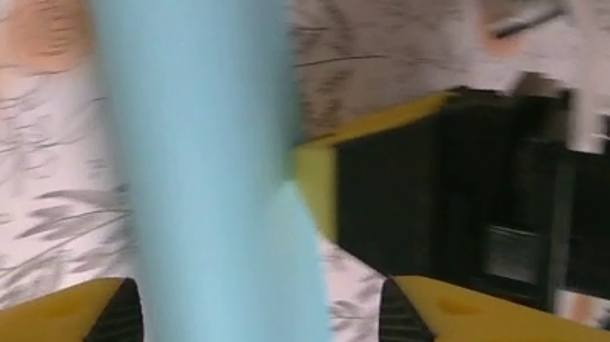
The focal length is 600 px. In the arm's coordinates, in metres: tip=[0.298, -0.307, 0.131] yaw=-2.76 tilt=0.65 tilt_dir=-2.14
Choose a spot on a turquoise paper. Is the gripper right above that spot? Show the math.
Turquoise paper: at (187, 2)
Going straight down, the gripper lands at: (64, 164)
Gap right in the image ≈ 0.039 m
Gap up in the image ≈ 0.052 m
Image right, in the arm's axes = (cos(yaw), sin(yaw)) = (cos(-2.76), sin(-2.76)) = (-0.928, -0.372)
Image up, in the arm's axes = (-sin(yaw), cos(yaw)) = (0.372, -0.928)
Move = gap right × image right + gap up × image up = 0.039 × (-0.928, -0.372) + 0.052 × (0.372, -0.928) = (-0.017, -0.063) m
Target = tip + move = (0.298, -0.307) + (-0.017, -0.063) = (0.281, -0.370) m
Distance to move = √((-0.017)² + (-0.063)²) = 0.065 m
Lined up (within 0.02 m)? 0.065 ≥ 0.02, so no
